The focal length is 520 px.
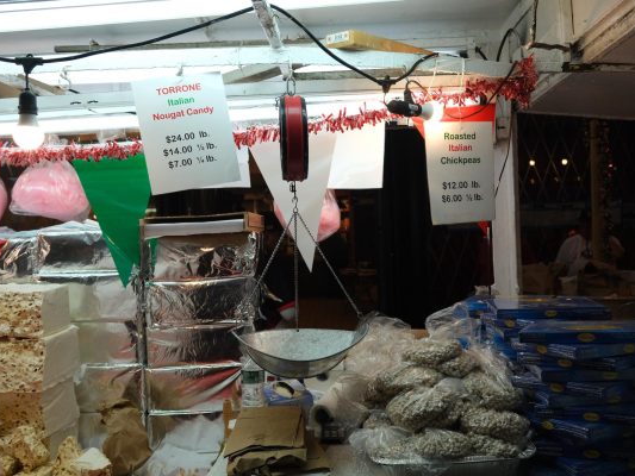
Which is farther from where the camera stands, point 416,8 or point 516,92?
point 416,8

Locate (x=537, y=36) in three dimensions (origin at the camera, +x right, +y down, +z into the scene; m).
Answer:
(1.17, -1.07, 2.73)

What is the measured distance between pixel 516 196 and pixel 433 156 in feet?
2.53

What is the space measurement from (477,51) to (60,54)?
2566 millimetres

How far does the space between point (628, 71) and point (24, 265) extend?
382 cm

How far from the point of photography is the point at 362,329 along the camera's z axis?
190 cm

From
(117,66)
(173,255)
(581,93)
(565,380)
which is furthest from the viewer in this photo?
(173,255)

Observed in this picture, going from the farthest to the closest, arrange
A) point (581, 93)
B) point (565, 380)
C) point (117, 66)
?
point (581, 93) > point (117, 66) > point (565, 380)

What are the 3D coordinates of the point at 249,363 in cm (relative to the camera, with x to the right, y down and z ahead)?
(-35, 65, 269)

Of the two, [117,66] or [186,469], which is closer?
[117,66]

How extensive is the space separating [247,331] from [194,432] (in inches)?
31.3

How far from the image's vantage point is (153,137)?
238 cm

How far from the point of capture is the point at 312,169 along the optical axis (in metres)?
3.07

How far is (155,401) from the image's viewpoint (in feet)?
11.3

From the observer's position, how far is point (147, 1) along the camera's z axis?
2047 millimetres

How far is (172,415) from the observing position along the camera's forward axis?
135 inches

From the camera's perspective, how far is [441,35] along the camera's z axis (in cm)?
321

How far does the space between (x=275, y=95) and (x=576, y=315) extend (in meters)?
1.86

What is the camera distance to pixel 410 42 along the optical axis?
304 centimetres

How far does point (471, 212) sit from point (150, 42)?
1.77 m

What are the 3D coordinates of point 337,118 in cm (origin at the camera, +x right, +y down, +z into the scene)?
(12, -71, 308)

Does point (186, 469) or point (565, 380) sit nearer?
point (565, 380)

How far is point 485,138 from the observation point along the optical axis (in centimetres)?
278
